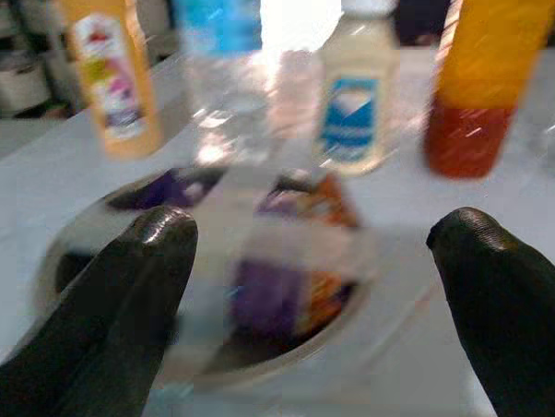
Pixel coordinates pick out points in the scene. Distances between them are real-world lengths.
Let me check the distance from the spot at pixel 113,132 to the spot at pixel 493,387. A rough figure will do.
=> 32 cm.
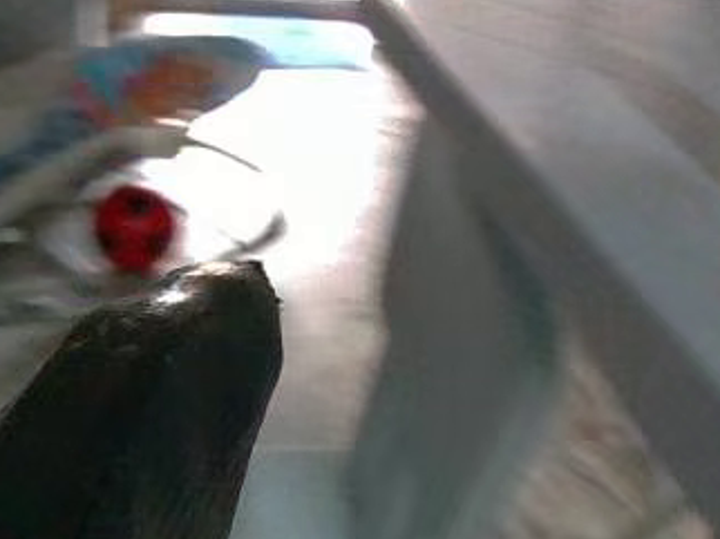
Let me check the distance from the spot at pixel 506,394 to the spot at pixel 553,233. A rough figure will do.
=> 13 cm.
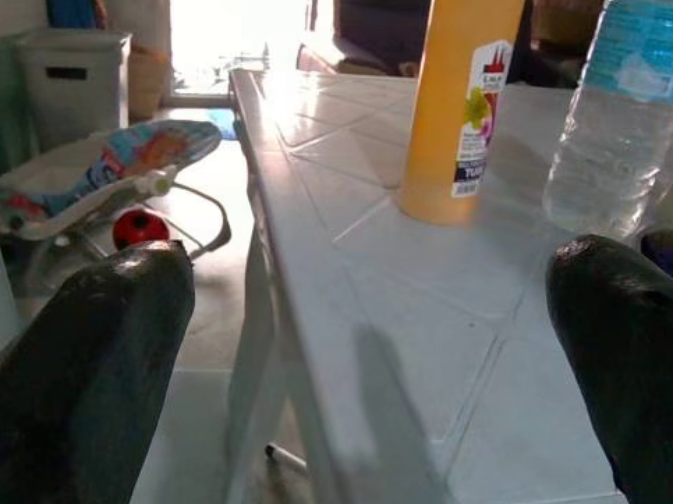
Let me check the distance from the spot at pixel 388,155 to the spot at pixel 643,290. A rough figure will do.
=> 43 cm.
